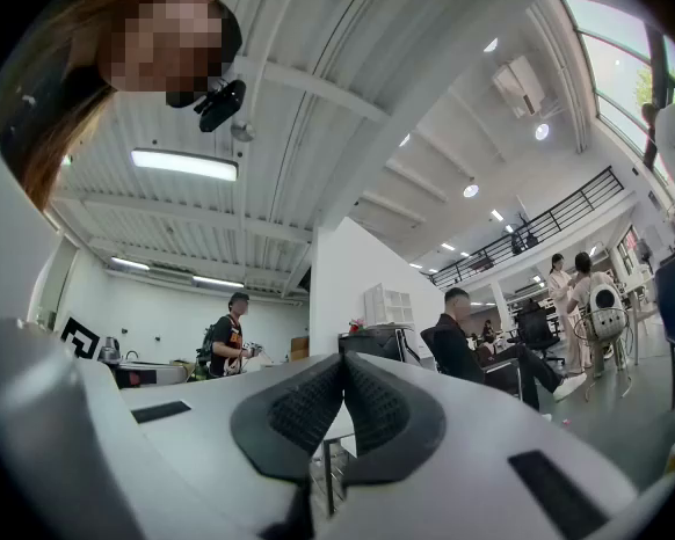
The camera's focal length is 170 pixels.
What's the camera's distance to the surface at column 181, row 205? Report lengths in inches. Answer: 79.3 inches
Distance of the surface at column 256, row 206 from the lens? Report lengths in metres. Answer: 2.248 metres
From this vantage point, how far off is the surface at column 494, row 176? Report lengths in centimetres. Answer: 480.8 centimetres
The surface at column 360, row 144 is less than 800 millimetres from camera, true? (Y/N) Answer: N
